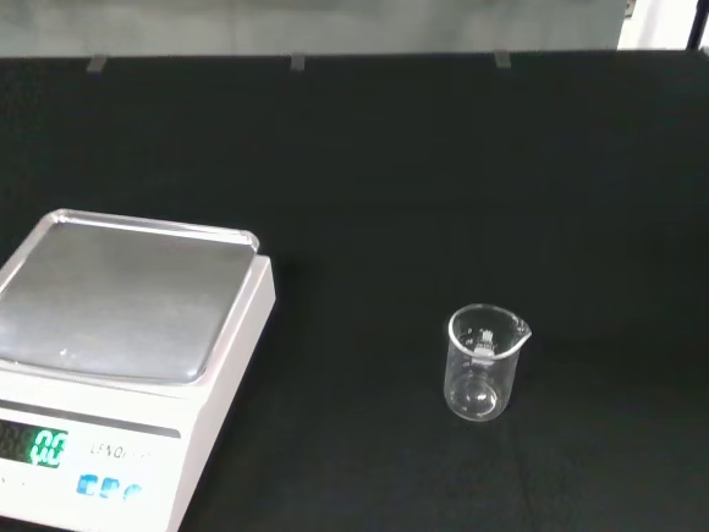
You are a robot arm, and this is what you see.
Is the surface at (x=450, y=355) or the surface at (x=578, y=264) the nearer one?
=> the surface at (x=450, y=355)
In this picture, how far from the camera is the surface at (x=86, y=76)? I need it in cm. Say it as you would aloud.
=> ninety-four centimetres
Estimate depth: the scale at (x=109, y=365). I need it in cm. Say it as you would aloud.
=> fifty-one centimetres
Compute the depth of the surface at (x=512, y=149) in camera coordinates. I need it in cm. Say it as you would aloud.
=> eighty-three centimetres
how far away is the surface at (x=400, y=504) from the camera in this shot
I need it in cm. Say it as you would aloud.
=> fifty-one centimetres
